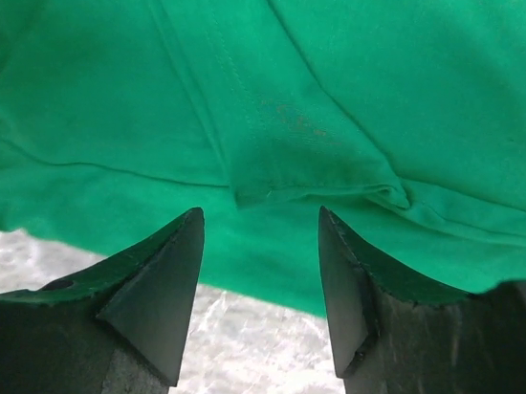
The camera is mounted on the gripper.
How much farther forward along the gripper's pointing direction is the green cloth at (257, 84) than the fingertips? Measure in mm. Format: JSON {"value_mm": 53}
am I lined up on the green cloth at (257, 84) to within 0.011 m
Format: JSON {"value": false}
